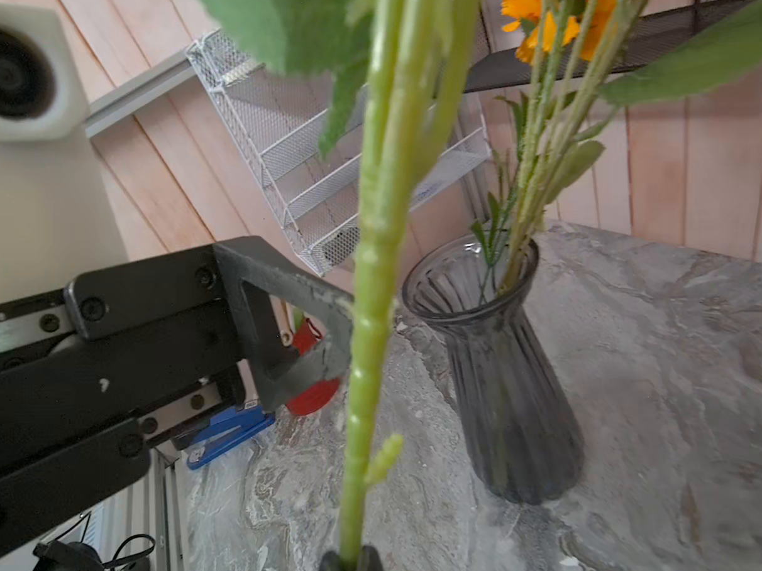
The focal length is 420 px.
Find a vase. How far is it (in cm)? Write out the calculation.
Pixel: (517, 415)
Edges: (461, 238), (523, 502)
Size in the image = sqrt((523 - 461)^2 + (502 - 238)^2) = 271 px
Real size: about 22.1 cm
Distance from the camera = focal length * real size / size in the image = 420 * 22.1 / 271 = 34.3 cm
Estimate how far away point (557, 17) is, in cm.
24.7
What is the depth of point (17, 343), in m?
0.12
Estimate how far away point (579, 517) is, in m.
0.36
